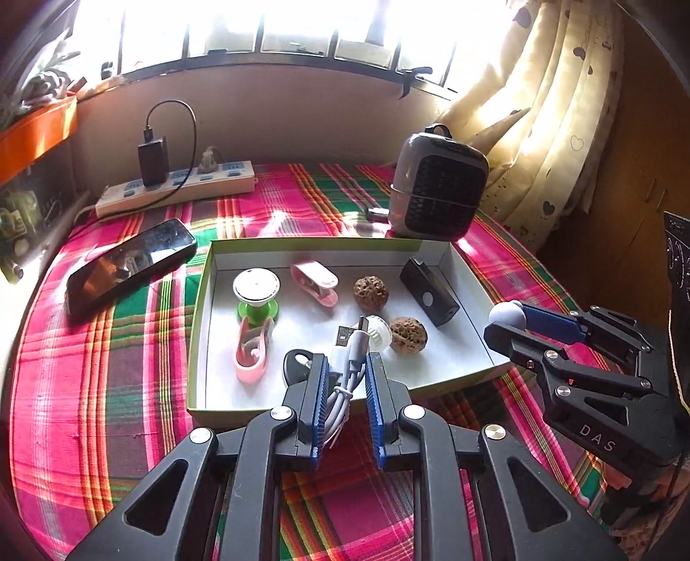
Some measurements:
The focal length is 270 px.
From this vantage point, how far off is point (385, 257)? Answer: Roughly 0.265 meters.
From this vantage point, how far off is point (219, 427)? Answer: Roughly 0.136 meters.
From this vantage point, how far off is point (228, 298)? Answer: Roughly 0.208 meters.
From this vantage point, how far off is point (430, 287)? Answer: Roughly 0.228 meters.
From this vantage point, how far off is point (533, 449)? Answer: Roughly 0.154 meters.
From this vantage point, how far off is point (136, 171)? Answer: Roughly 0.359 meters.
